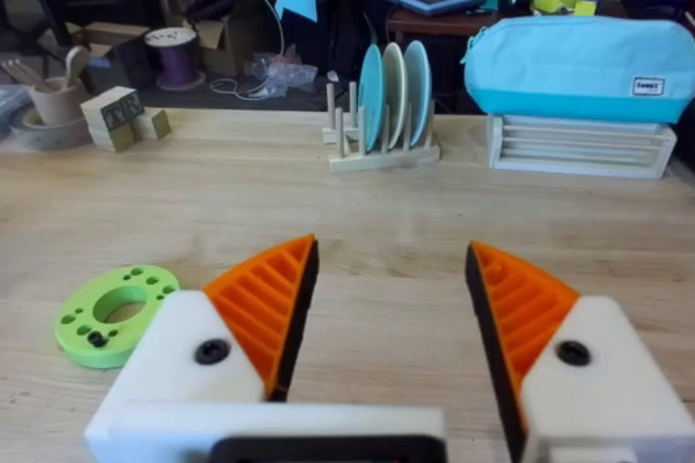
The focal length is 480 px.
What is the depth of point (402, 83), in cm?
46.8
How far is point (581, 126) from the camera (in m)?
0.50
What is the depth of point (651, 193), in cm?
49.6
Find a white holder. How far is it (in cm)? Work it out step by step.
Position in the image: (535, 143)
Edges: (488, 141), (670, 152)
Span in the image = √((670 − 488)² + (152 − 141)²) = 182 px
Real span ≈ 18.5 cm
Depth = focal length × real span / span in the image = 480 × 18.5 / 182 = 48.8 cm
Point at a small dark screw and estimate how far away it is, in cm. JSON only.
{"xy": [214, 350], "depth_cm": 12.3}
